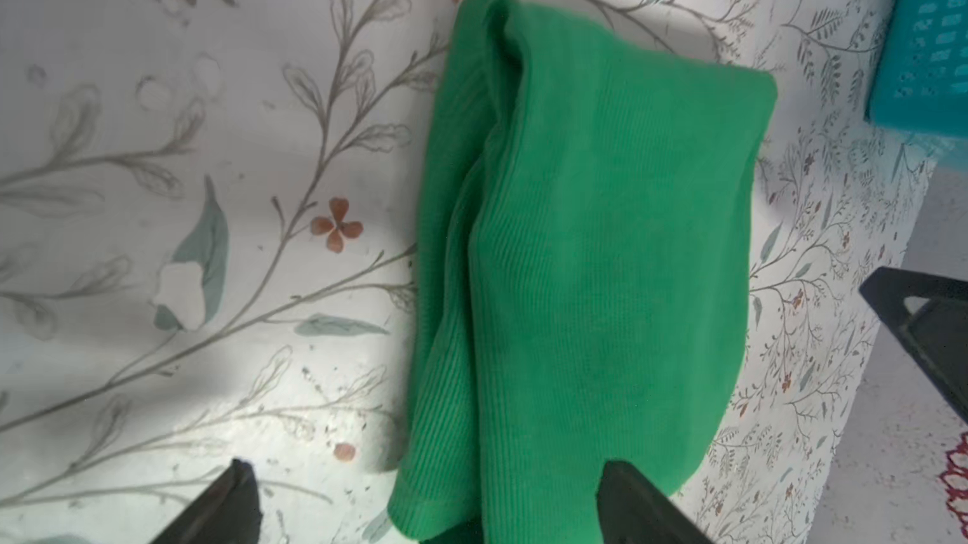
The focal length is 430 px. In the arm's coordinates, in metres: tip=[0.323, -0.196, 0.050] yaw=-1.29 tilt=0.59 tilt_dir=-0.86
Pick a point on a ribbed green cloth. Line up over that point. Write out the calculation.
Ribbed green cloth: at (582, 237)
Spot straight below the gripper: (353, 388)
Gap right in the image ≈ 0.062 m
Gap up in the image ≈ 0.044 m
Image right, in the arm's axes = (cos(yaw), sin(yaw)) = (cos(-1.29), sin(-1.29)) = (0.277, -0.961)
Image up, in the arm's axes = (-sin(yaw), cos(yaw)) = (0.961, 0.277)
Move = gap right * image right + gap up * image up = 0.062 * (0.277, -0.961) + 0.044 * (0.961, 0.277) = (0.059, -0.047) m
Goal = tip + move = (0.323, -0.196) + (0.059, -0.047) = (0.382, -0.243) m
Length of the move = sqrt(0.059^2 + (-0.047)^2) = 0.075 m
Lined up to begin with (within 0.02 m)? 0.075 >= 0.02, so no
